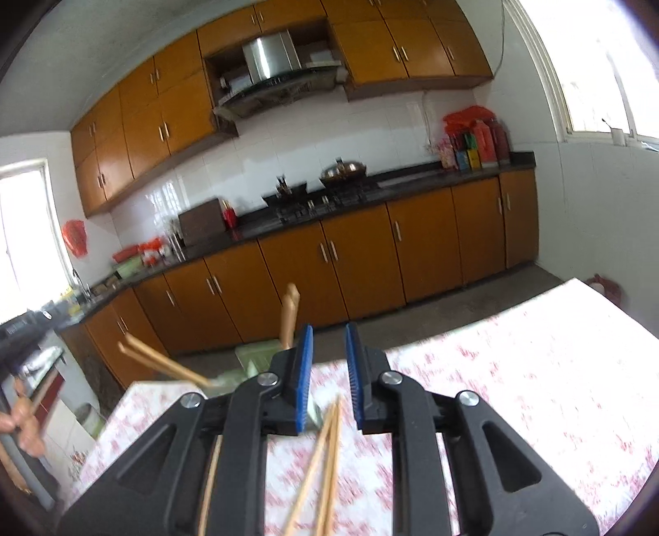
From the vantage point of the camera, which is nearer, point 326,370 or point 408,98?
point 326,370

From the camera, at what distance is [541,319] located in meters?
0.365

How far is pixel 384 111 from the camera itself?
5.412ft

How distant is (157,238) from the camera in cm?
190.7

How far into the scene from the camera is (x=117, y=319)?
1.290m

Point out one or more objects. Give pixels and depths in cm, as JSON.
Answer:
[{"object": "holder", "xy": [255, 359], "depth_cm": 32.9}, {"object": "floral cloth", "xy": [515, 384], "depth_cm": 27.9}]

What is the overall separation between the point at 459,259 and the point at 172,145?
2.086 metres

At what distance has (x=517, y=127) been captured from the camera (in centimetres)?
123.5

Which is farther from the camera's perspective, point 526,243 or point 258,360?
point 526,243

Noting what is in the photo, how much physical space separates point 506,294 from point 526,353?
4.398 feet

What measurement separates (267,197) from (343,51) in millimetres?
1121

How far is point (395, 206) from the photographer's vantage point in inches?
53.24

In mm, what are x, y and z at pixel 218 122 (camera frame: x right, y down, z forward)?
(-731, -976, 1371)

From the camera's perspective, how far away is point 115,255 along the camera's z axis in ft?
5.467

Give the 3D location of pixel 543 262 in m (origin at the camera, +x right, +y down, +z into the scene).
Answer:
(1.647, -0.051, 1.425)

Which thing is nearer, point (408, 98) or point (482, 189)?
point (482, 189)

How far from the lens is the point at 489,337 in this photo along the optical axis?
0.393 meters

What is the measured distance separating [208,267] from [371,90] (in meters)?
1.609
